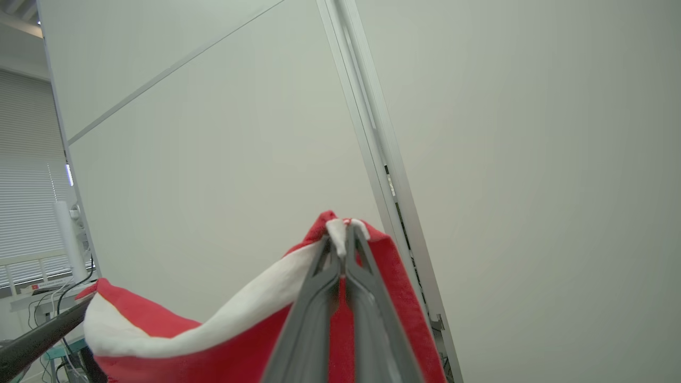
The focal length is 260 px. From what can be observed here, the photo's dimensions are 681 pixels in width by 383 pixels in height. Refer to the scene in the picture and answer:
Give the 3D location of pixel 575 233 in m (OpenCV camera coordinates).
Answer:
(0.385, 0.072, 0.423)

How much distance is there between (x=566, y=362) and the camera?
430 millimetres

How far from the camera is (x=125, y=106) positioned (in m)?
0.729

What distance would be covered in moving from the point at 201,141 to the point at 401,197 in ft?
1.617

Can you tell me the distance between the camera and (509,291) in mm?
463

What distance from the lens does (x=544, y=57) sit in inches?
16.57

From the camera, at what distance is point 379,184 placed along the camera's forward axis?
524 millimetres

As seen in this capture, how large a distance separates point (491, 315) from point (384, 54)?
52.4 cm

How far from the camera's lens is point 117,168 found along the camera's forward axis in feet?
2.505

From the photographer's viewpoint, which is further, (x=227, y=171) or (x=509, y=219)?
(x=227, y=171)

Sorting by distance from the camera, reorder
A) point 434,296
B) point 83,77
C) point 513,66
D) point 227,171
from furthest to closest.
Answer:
point 83,77 → point 227,171 → point 434,296 → point 513,66

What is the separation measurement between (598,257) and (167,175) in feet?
3.034

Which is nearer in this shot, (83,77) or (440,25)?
(440,25)

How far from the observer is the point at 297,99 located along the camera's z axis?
551 millimetres

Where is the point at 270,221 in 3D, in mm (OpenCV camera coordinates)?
(-157, 71, 604)

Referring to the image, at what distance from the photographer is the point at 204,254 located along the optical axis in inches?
26.47

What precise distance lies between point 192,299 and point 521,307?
2.471 ft
